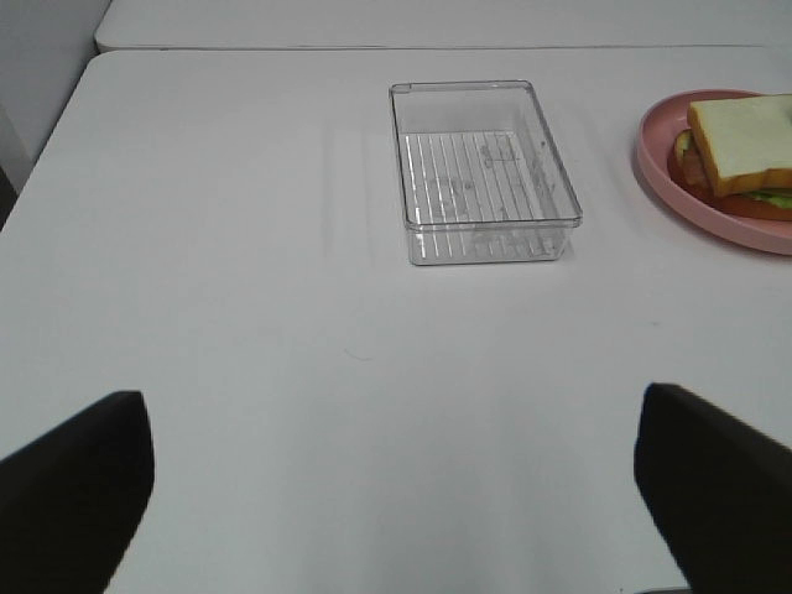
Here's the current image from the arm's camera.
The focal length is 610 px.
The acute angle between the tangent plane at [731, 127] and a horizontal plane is 2 deg.
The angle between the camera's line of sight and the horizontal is 51 deg.
